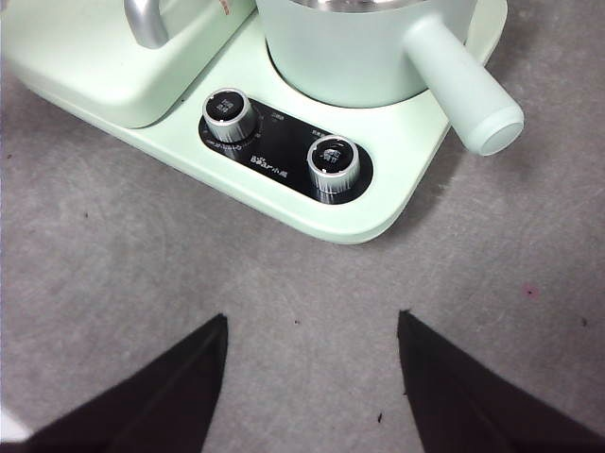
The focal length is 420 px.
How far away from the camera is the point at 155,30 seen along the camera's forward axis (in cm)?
29.8

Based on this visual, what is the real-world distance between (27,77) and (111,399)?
36.4 centimetres

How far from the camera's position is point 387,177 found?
11.11 inches

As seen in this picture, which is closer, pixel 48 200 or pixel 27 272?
pixel 27 272

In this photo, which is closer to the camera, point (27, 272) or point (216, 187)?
point (216, 187)

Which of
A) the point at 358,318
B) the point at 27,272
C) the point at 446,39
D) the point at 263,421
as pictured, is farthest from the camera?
the point at 27,272

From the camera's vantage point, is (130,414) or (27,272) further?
(27,272)

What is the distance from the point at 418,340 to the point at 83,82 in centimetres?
30.5

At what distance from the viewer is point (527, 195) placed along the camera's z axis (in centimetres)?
32.6

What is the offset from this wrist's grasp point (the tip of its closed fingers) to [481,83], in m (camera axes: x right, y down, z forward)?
(0.088, -0.104, 0.100)

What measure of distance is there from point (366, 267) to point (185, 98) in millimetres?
189

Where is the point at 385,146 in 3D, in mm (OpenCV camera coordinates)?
(52, -54, 293)

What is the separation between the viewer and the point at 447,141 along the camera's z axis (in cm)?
35.4

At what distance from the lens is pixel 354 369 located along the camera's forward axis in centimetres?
28.7

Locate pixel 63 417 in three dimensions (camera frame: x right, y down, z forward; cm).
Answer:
(-4.3, 3.3, 7.4)

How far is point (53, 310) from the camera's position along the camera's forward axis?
33.0 centimetres

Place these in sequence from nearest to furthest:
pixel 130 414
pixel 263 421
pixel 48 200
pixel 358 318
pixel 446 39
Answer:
pixel 130 414 < pixel 446 39 < pixel 263 421 < pixel 358 318 < pixel 48 200

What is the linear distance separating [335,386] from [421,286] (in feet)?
0.30

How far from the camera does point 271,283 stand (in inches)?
12.58

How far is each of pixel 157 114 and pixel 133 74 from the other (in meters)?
0.03

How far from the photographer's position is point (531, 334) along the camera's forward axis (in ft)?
0.93

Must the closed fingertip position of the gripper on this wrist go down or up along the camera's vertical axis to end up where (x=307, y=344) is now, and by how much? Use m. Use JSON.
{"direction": "down", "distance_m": 0.054}

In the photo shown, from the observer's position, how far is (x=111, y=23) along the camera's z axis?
1.056 feet

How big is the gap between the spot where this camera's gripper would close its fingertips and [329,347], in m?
0.18

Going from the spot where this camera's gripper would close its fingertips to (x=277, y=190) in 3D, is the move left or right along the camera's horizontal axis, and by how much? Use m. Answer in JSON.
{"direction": "left", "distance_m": 0.023}

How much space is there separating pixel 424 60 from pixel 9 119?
1.324 ft

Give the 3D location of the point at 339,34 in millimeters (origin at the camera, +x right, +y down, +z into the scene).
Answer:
(18, -112, 252)
